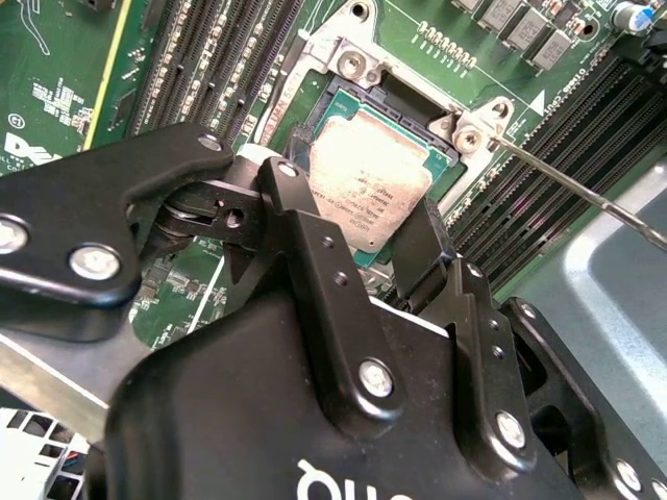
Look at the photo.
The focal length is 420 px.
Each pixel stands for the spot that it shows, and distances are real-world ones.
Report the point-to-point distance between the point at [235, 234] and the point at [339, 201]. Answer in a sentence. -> The vector from the point at [235, 234] to the point at [339, 201] has a length of 49 mm.
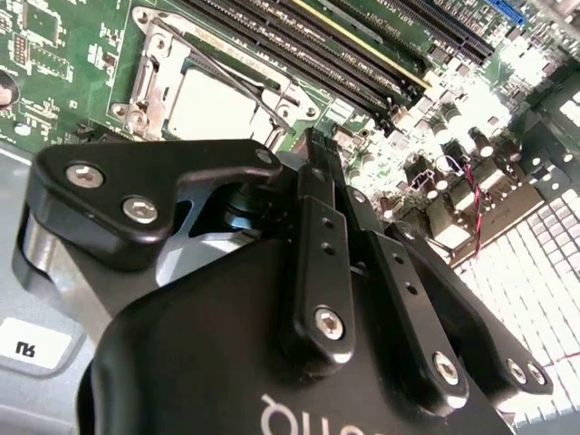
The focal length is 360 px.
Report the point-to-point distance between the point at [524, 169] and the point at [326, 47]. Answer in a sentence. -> The vector from the point at [524, 169] to the point at [326, 47] has a length of 126 mm.
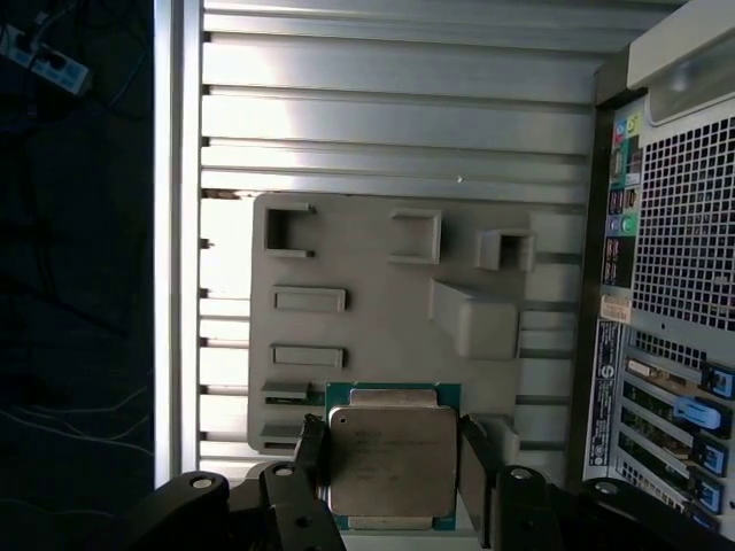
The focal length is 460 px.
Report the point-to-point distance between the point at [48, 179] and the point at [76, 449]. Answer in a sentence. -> The vector from the point at [48, 179] to the point at [76, 449] has a length of 734 mm.
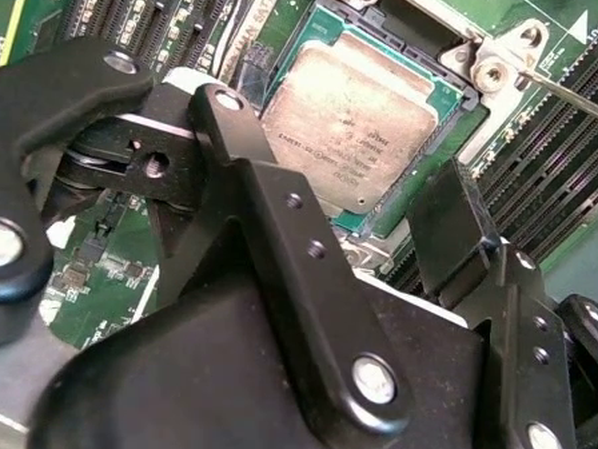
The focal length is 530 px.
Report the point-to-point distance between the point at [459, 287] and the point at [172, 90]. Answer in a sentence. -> The vector from the point at [459, 287] to the point at [172, 90] has a length of 79 mm.
